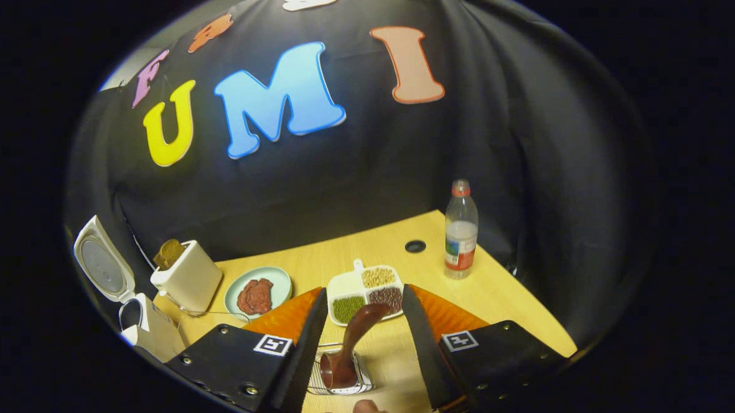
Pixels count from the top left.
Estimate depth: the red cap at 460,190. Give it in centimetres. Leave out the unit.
27.7
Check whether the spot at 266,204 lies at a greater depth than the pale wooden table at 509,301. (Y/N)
Y
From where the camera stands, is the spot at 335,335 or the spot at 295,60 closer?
spot at 335,335
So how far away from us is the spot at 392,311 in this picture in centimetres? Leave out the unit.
30.9
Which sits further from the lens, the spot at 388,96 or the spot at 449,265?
spot at 388,96
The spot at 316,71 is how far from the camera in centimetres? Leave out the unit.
35.8
